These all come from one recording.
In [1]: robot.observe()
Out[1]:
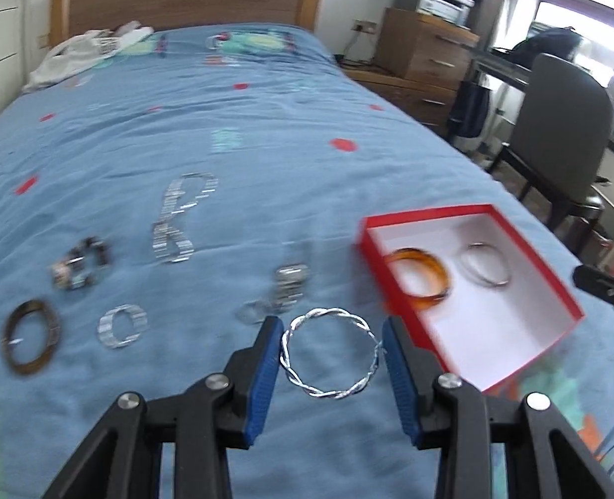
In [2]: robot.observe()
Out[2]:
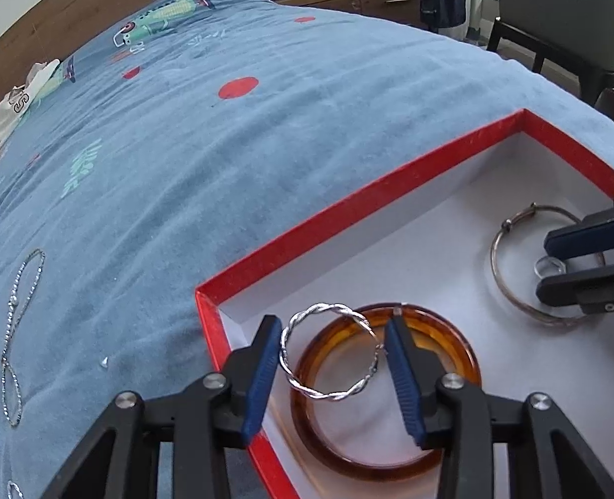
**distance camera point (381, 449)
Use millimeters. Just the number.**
95

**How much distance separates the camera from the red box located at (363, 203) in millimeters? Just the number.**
123

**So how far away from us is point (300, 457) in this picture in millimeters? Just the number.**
97

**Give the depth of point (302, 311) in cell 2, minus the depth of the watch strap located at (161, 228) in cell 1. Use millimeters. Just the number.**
-173

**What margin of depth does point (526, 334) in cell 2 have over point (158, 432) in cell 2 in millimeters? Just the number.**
37

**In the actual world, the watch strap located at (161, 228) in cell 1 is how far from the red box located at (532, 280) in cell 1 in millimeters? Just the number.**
437

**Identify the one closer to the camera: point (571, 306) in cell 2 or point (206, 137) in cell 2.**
point (571, 306) in cell 2

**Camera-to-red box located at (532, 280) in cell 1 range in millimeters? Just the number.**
302

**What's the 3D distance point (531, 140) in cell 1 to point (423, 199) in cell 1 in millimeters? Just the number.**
852

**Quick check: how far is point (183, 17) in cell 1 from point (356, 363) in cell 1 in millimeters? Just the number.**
1744

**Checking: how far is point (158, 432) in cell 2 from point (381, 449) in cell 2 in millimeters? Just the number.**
79

